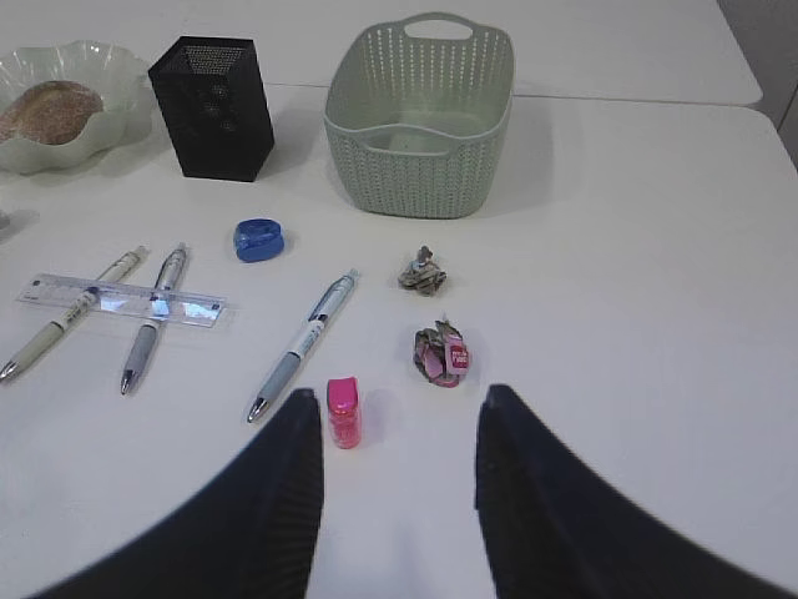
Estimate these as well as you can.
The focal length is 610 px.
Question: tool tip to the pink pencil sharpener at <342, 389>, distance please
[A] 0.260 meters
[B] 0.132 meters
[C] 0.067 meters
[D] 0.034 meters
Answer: [A] 0.260 meters

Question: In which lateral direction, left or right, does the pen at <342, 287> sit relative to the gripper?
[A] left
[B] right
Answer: [A] left

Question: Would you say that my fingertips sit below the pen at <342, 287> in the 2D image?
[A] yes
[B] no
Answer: [A] yes

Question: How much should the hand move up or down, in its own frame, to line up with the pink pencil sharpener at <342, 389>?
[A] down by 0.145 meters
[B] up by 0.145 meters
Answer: [A] down by 0.145 meters

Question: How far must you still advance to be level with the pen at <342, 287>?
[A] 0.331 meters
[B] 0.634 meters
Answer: [A] 0.331 meters

